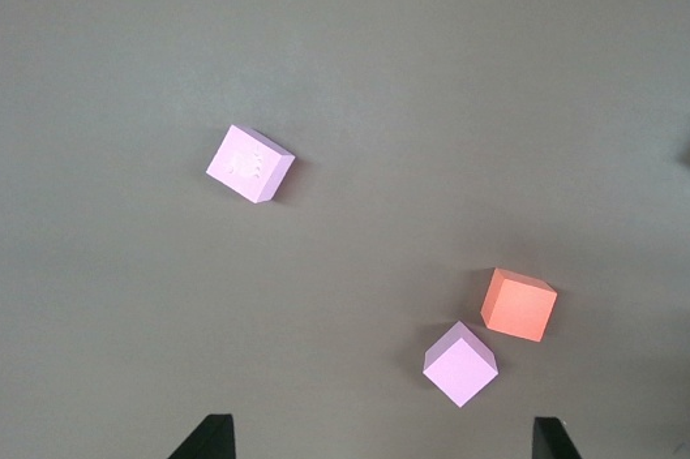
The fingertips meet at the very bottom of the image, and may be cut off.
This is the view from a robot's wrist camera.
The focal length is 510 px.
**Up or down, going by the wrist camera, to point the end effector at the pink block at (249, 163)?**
In the wrist camera frame, the gripper points at the pink block at (249, 163) by going up.

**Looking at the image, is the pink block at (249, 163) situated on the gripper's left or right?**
To line up with the pink block at (249, 163), the gripper must shift left.

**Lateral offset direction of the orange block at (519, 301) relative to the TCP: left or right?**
Aligning the TCP with the orange block at (519, 301) requires a shift to the right.

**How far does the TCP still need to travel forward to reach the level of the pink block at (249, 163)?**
Only counting the approach direction, the pink block at (249, 163) is forward of the fingertip plane by 38.5 centimetres.

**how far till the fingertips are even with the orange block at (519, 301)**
Measured along the approach axis, the fingertips are short of the orange block at (519, 301) by 39.1 centimetres.

